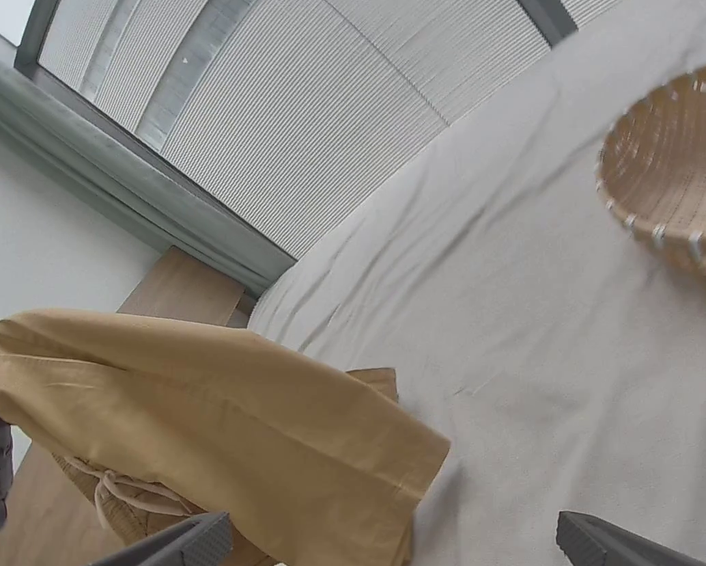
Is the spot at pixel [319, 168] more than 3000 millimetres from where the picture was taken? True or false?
false
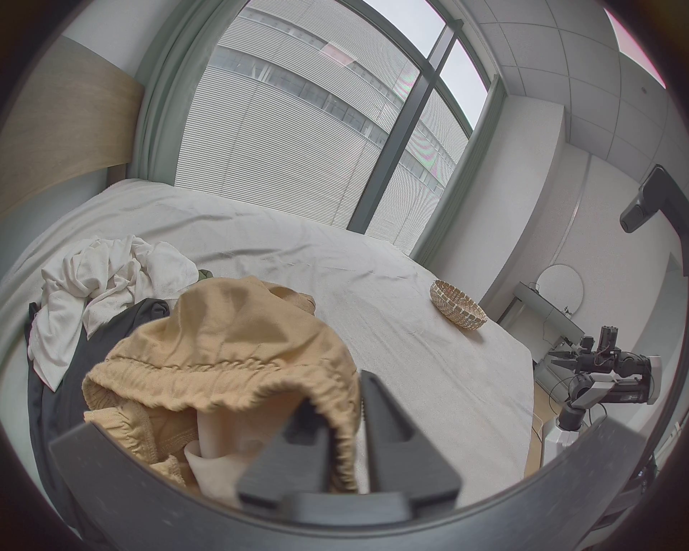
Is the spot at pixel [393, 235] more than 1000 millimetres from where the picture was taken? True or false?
true
